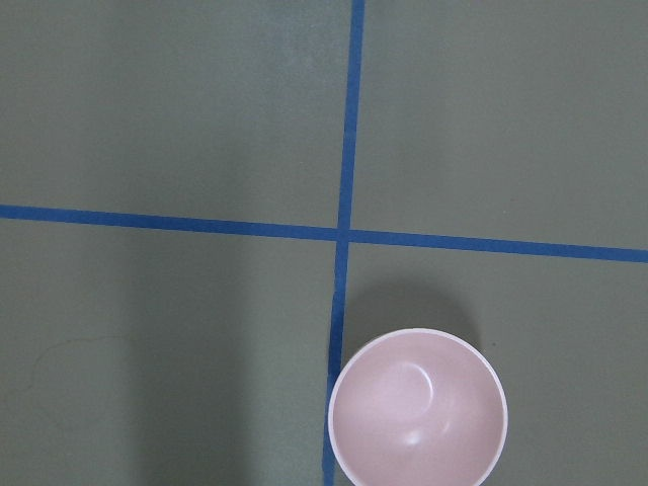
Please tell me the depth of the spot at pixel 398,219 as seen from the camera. Its depth is about 36.7 centimetres.
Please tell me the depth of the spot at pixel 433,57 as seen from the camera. Its depth is about 36.8 centimetres.
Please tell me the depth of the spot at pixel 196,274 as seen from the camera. Its depth is about 35.9 centimetres.
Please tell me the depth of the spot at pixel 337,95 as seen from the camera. Its depth is about 36.4 centimetres.
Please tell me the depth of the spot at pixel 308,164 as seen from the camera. Its depth is about 36.3 centimetres.
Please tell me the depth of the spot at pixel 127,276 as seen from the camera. Its depth is about 35.6 centimetres.
